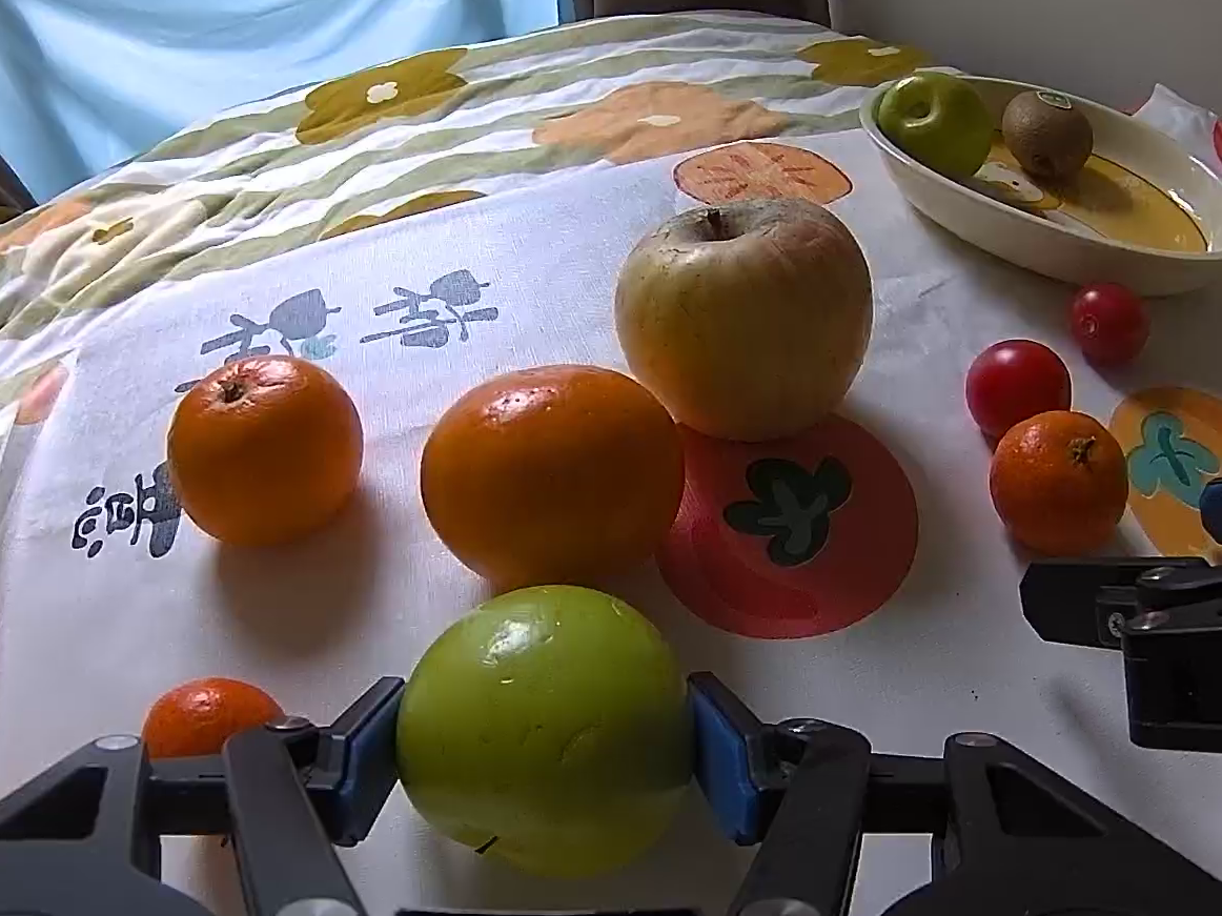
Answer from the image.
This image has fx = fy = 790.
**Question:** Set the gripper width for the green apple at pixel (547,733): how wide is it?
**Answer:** Approx. 49 millimetres

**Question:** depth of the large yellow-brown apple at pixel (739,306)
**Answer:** Approx. 183 millimetres

